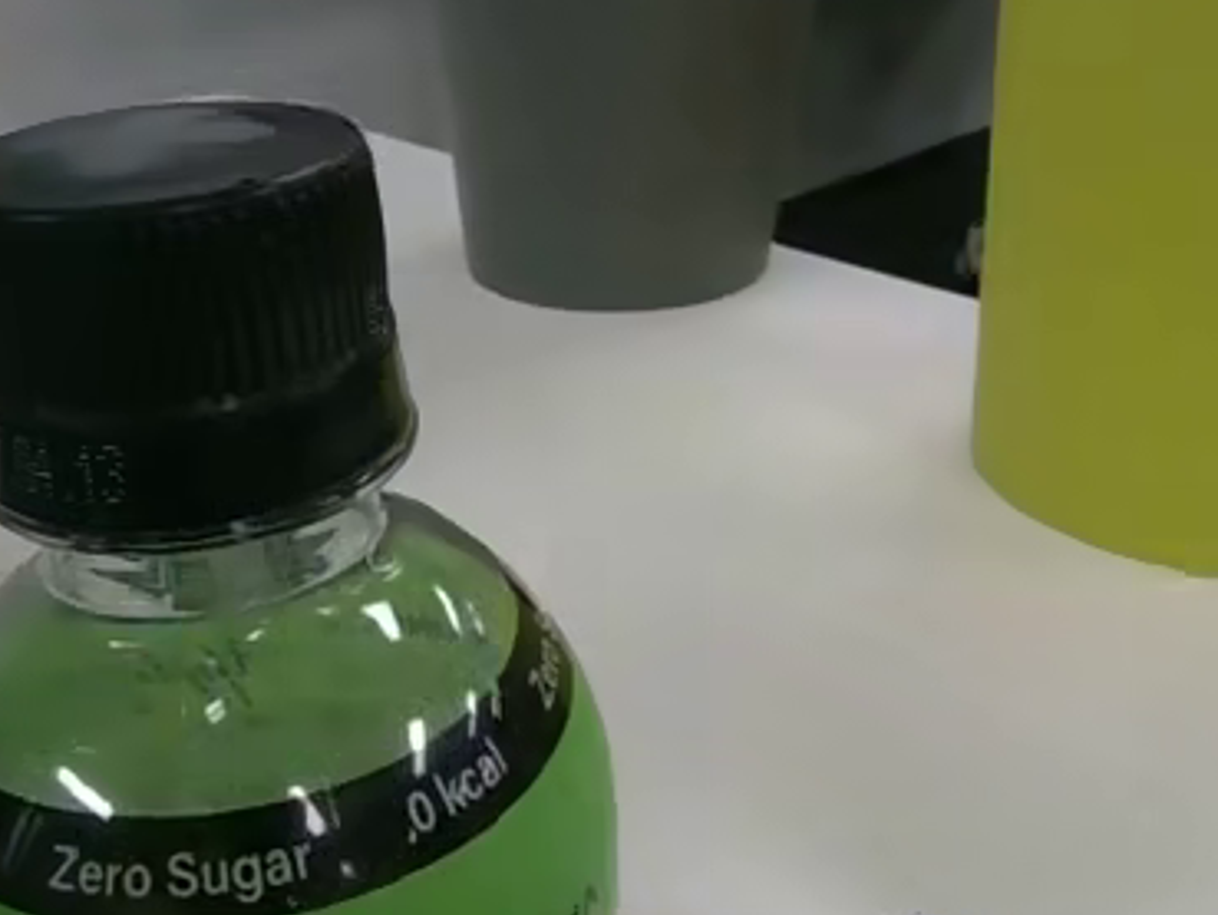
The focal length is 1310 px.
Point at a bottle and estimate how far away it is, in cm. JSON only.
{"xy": [262, 890], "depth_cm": 8.9}
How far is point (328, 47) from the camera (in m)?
2.14
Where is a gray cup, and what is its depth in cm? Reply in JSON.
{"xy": [625, 1], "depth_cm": 53.4}
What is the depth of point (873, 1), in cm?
304.7
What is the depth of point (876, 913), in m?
0.30
